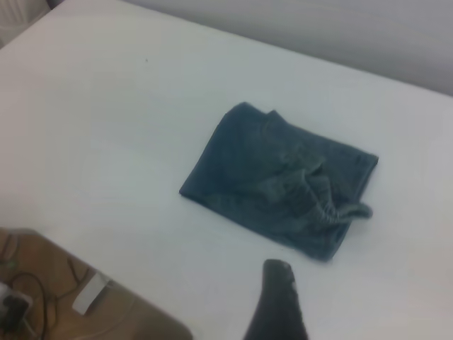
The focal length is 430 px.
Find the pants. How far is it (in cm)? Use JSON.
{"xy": [275, 176], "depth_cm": 65.8}
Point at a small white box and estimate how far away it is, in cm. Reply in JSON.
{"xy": [90, 292], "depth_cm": 162.5}
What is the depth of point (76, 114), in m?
0.86
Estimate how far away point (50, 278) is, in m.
1.68
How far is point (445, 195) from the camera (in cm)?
65.9
